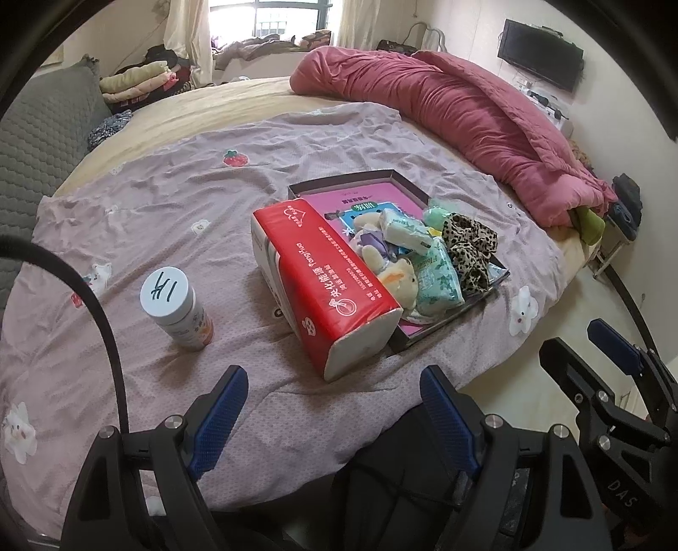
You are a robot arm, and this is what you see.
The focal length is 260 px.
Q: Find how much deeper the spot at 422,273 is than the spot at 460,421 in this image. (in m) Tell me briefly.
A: 0.210 m farther.
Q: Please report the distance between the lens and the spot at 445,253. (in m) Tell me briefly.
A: Close to 0.281 m.
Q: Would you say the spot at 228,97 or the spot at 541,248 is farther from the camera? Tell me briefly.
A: The spot at 228,97 is deeper.
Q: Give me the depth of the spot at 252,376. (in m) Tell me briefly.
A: 0.246 m.
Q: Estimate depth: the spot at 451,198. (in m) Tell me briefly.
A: Roughly 0.479 m from the viewpoint.
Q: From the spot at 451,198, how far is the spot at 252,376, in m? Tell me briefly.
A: Approximately 0.491 m.
